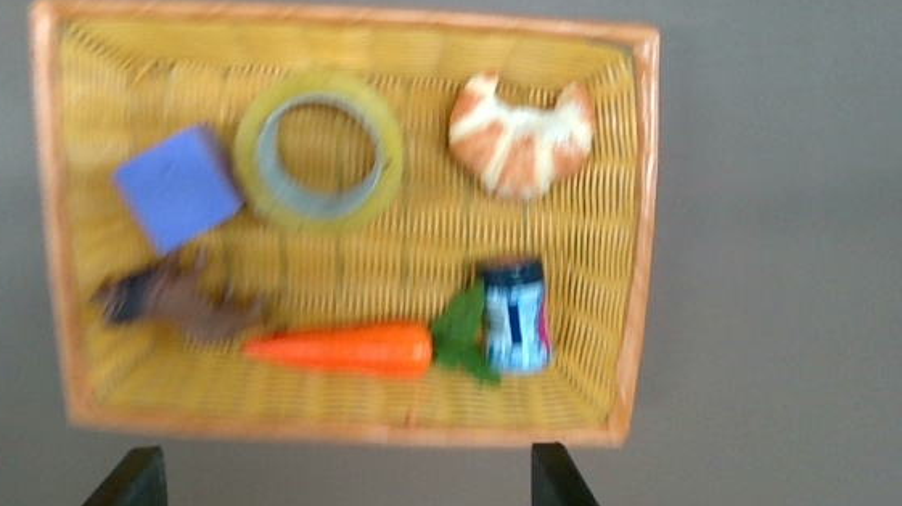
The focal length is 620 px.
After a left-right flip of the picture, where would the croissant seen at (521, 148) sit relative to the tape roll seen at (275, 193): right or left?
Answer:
Left.
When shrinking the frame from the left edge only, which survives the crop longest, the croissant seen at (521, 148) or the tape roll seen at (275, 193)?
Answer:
The croissant.
